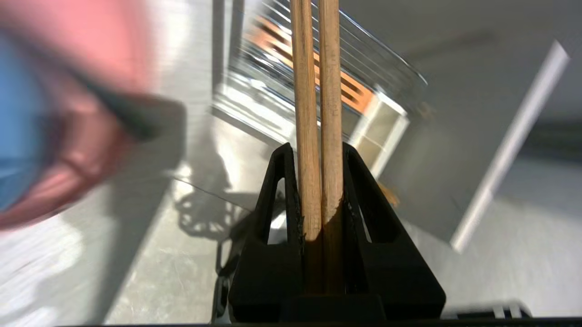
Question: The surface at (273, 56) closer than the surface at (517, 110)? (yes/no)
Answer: no

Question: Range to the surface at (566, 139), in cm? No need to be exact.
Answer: 68

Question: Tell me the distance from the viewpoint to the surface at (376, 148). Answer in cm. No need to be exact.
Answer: 57

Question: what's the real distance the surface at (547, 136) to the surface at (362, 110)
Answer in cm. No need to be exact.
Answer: 54

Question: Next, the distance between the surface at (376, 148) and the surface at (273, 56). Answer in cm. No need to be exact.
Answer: 25

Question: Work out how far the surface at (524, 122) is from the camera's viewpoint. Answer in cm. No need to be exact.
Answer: 38

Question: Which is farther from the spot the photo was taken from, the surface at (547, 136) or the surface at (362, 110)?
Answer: surface at (547, 136)

